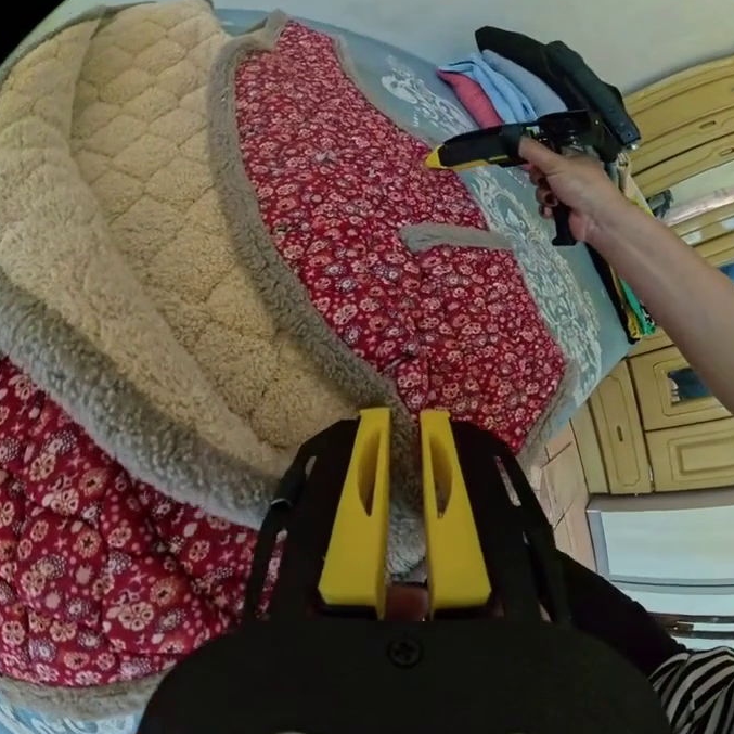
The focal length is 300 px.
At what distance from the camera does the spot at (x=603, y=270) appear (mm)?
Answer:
695 mm.
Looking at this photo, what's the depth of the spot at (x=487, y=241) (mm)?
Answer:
282 mm.
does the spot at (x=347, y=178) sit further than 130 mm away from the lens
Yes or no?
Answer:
Yes.
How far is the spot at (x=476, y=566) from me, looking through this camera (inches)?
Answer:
2.3 in.
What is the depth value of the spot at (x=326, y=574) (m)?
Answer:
0.060 m.
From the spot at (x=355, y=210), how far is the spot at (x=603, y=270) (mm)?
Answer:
835 mm.
